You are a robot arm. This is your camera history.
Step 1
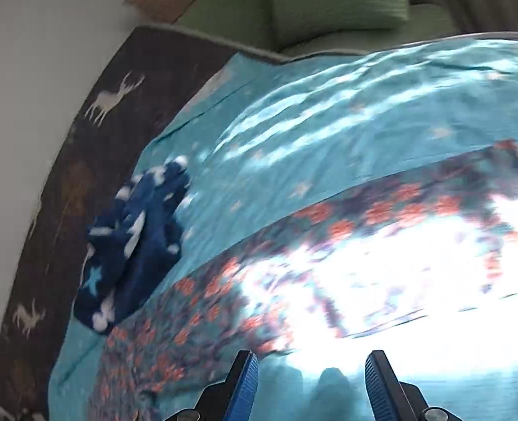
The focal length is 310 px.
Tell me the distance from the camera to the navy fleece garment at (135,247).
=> 0.383 metres from the camera.
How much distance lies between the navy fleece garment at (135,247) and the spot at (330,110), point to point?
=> Approximately 0.300 metres.
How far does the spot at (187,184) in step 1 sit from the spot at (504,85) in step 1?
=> Roughly 0.480 metres.
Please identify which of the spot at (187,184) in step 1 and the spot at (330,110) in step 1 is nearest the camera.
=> The spot at (330,110) in step 1 is in front.
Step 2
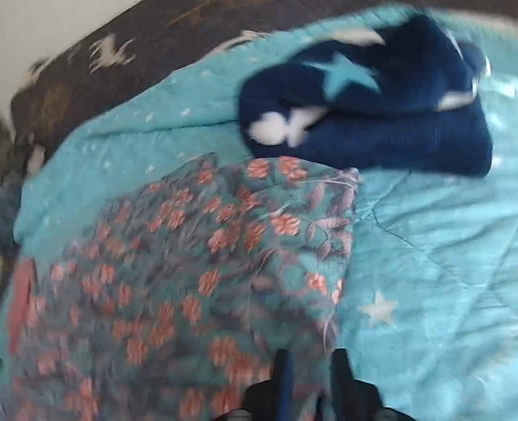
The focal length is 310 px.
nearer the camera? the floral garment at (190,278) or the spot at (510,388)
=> The spot at (510,388) is nearer.
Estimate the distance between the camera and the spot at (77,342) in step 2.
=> 0.217 metres from the camera.
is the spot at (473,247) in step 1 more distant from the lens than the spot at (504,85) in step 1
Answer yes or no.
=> no
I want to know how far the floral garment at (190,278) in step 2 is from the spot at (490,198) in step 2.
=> It's about 0.215 metres.
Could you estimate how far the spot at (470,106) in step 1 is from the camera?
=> It's about 0.198 metres away.
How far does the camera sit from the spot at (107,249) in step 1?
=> Roughly 0.355 metres from the viewpoint.
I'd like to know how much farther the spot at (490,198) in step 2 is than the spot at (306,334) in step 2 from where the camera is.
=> 0.037 metres farther.
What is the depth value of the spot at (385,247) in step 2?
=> Roughly 0.168 metres from the viewpoint.
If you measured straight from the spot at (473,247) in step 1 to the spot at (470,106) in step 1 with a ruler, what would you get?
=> They're about 0.133 metres apart.
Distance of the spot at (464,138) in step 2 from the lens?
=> 0.183 metres, roughly.
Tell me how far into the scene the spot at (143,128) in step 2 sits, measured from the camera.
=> It's 0.672 metres away.
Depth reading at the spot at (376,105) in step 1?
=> I'd say 0.296 metres.
